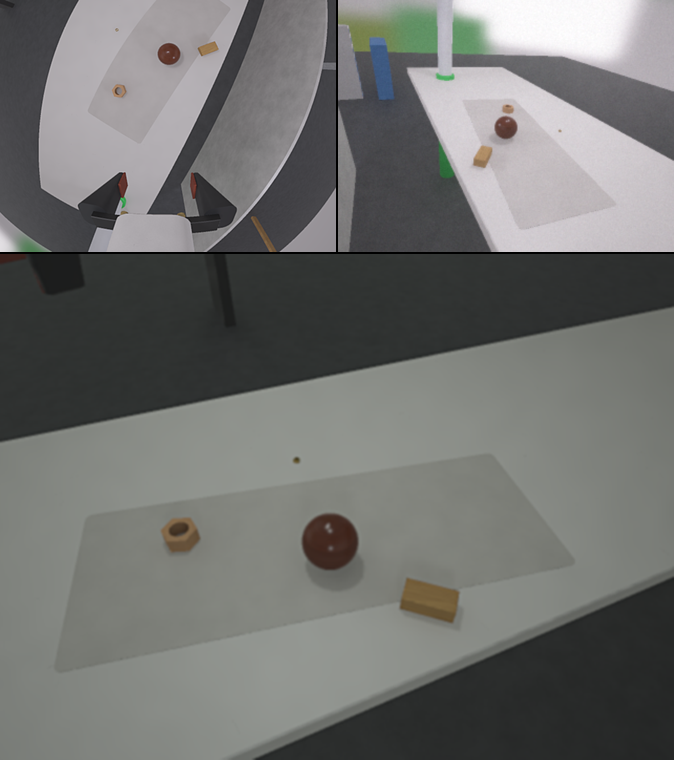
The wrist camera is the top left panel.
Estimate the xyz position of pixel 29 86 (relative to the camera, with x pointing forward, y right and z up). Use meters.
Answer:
(0.986, -1.348, 0.386)

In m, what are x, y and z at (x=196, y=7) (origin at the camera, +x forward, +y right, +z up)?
(0.381, 0.092, 0.395)

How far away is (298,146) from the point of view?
1.256m

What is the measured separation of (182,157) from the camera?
1218 millimetres

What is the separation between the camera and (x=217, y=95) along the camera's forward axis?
1.084 metres

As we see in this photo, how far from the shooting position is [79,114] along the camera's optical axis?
47.1 centimetres

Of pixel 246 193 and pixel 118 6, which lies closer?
pixel 118 6

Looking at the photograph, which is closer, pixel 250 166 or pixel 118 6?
pixel 118 6

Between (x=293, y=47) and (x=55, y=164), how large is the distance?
49.84 inches

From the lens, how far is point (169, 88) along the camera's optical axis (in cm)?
45.9

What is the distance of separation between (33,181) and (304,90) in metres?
2.594

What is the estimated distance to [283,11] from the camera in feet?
1.872

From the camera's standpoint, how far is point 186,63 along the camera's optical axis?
0.438 metres

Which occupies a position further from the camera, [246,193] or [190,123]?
[246,193]

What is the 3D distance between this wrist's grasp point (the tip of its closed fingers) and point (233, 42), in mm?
1211

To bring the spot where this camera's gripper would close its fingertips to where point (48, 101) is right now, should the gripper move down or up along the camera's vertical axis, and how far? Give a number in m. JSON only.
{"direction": "up", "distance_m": 0.146}

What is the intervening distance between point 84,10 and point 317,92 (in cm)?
216.4

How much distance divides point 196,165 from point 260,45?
104.5 cm

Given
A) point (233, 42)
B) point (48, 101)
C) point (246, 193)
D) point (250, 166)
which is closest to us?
point (48, 101)

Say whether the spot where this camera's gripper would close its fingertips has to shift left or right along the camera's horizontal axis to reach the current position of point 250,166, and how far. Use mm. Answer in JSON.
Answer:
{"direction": "right", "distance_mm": 379}

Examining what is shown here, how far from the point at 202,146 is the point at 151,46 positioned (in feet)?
3.085

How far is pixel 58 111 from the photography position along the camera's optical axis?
1.519 feet

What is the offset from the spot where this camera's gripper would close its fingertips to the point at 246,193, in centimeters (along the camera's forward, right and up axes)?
(39.8, 34.3, -23.7)

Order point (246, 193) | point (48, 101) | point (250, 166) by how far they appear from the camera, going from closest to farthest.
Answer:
point (48, 101) → point (246, 193) → point (250, 166)

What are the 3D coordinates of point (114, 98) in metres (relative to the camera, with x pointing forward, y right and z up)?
(0.461, -0.173, 0.088)

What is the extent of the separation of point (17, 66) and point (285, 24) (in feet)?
7.609

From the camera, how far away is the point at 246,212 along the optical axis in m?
0.485
